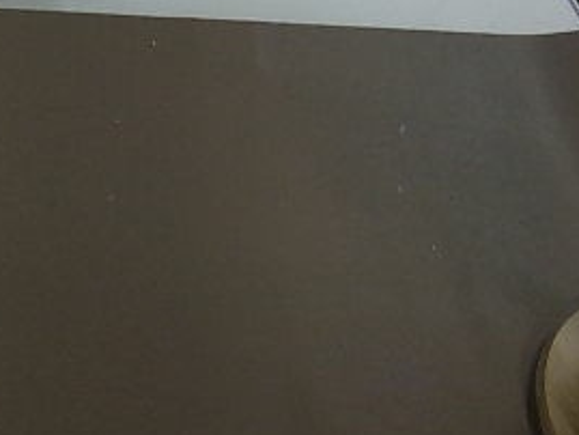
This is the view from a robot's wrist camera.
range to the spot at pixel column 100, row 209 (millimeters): 547
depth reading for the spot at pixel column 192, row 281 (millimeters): 545
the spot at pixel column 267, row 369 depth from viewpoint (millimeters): 536
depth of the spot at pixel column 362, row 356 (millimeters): 555
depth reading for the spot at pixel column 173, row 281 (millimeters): 542
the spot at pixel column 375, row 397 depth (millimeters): 547
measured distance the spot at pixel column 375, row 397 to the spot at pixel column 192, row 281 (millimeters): 113
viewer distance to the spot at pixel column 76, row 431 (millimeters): 492
